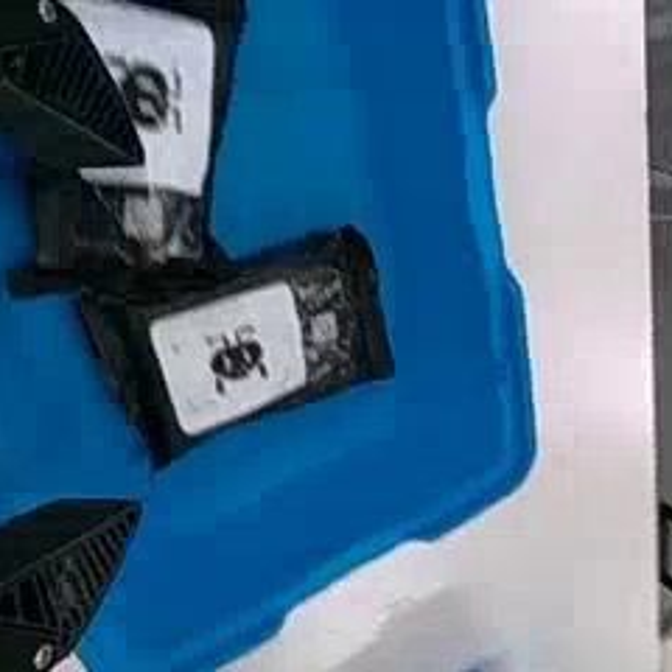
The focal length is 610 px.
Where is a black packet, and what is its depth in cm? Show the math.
Position in the image: (222, 348)
Edges: (113, 383), (376, 285)
Size in pixels = sqrt((376 - 113)^2 + (383 - 285)^2) = 281 px
True size ≈ 13.4 cm
Depth = focal length * true size / size in pixels = 610 * 13.4 / 281 = 29.1 cm
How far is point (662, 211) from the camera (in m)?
1.61
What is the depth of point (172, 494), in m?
0.32
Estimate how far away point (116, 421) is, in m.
0.29
